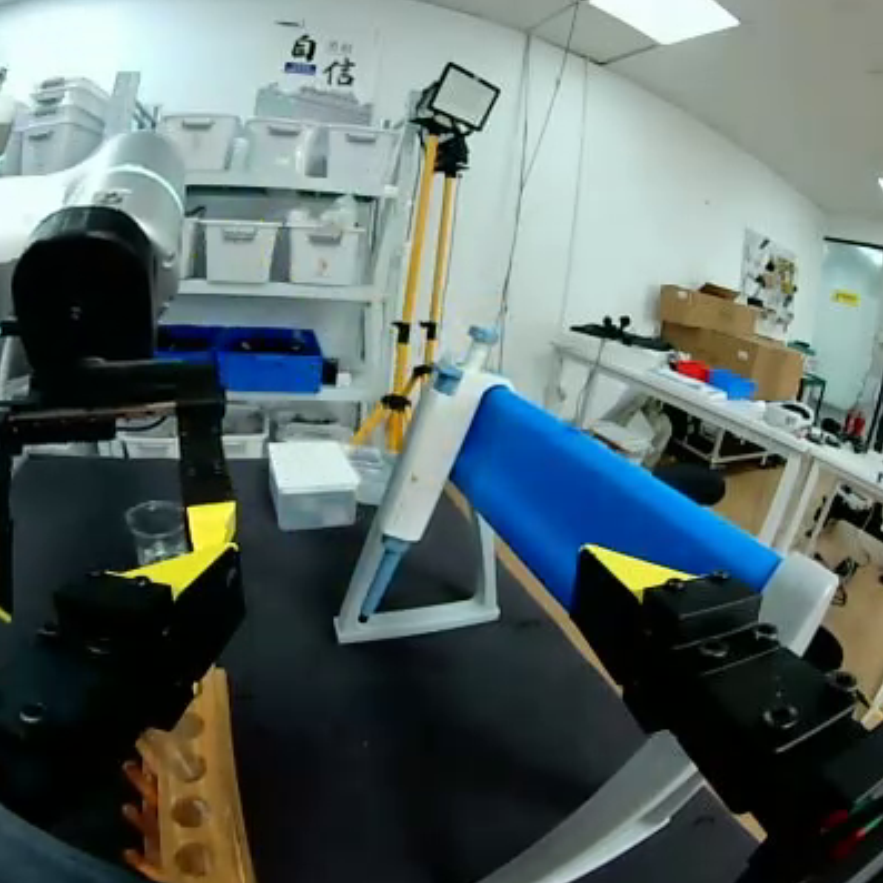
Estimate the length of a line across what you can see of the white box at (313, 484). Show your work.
Real size: about 11.1 cm
Edges: (270, 487), (359, 482)
Size in the image = sqrt((359 - 270)^2 + (487 - 482)^2) = 89 px
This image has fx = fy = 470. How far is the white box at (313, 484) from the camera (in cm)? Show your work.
Distance = focal length * real size / size in the image = 470 * 11.1 / 89 = 58.6 cm
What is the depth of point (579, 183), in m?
2.60
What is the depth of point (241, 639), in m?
0.37
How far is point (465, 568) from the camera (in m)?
0.52
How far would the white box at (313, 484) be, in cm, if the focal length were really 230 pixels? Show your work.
Distance = focal length * real size / size in the image = 230 * 11.1 / 89 = 28.7 cm
